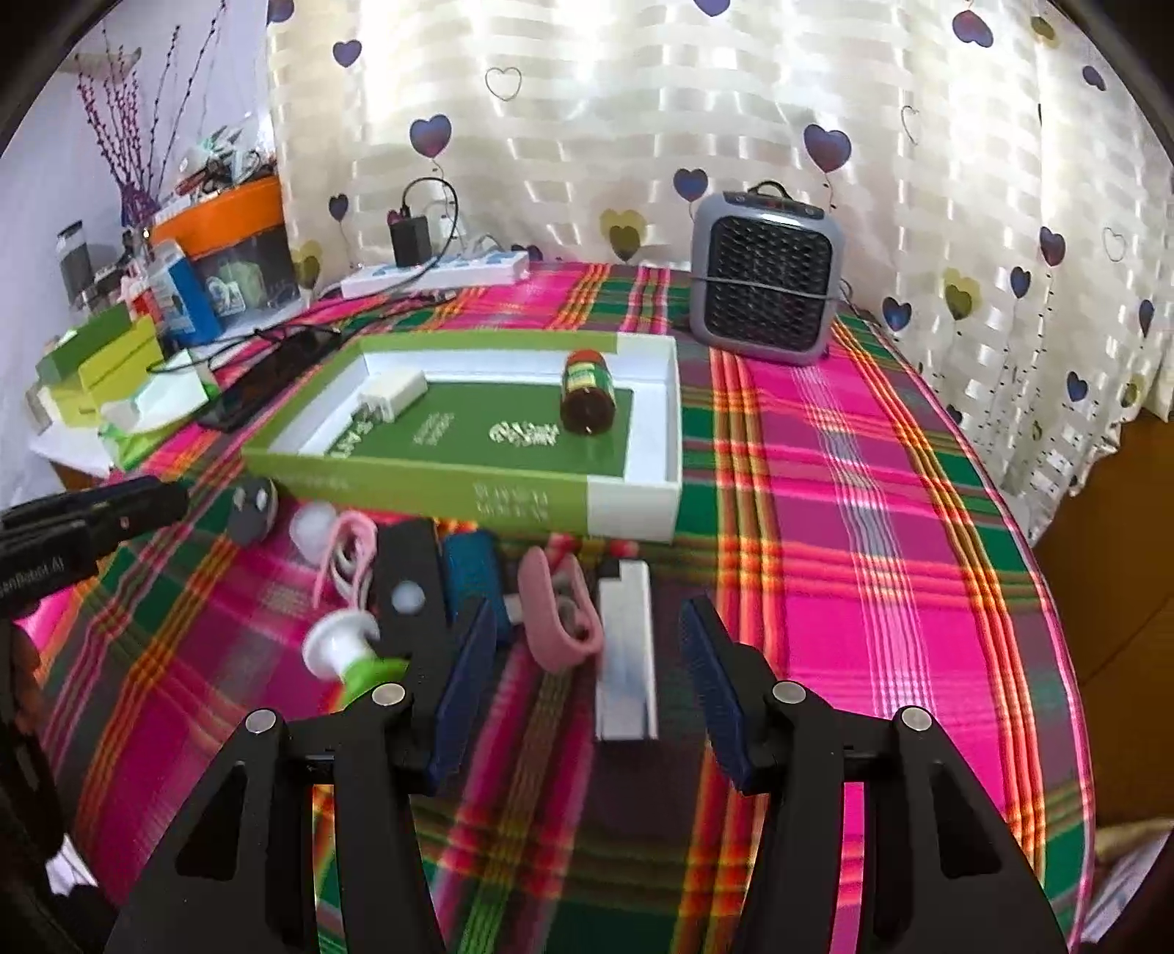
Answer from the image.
Looking from the camera, on which side of the bottle at (588, 392) would you find the grey fan heater at (768, 256), left or right?

Right

Is a small cleared corner of the counter enough for the grey fan heater at (768, 256) if it's enough for the pink clip at (556, 650)?

No

Which way, rightward or leftward in the camera's view, must the grey fan heater at (768, 256) be slid to knock into the bottle at (588, 392)?

Leftward

Which would take less wrapping paper to cover completely, the grey fan heater at (768, 256) or the pink clip at (556, 650)?

The pink clip

If a robot cleared objects in order of distance from the camera, farthest first, would the pink clip at (556, 650) be cleared before the bottle at (588, 392)?

No

Which of the bottle at (588, 392) or the pink clip at (556, 650) leaves more empty space between itself and the bottom of the image?

The bottle

